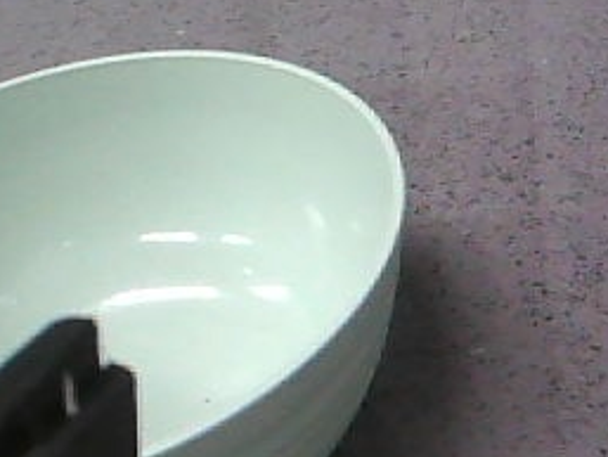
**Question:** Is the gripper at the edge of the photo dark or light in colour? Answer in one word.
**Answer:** Dark

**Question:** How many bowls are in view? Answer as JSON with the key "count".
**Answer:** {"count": 1}

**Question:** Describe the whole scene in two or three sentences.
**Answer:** A shiny, pale green bowl sits on a speckled, purplish-grey surface, with its left side cut off by the edge of the photo. Light reflects off the inside of the bowl, and a shadow falls to its right. Dark gripper parts show at the lower left.

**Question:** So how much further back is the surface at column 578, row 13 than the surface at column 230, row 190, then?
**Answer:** around 157 mm

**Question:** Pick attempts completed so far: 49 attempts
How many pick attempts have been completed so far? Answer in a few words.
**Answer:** 49 attempts

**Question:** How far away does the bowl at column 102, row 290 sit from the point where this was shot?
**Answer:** around 454 mm

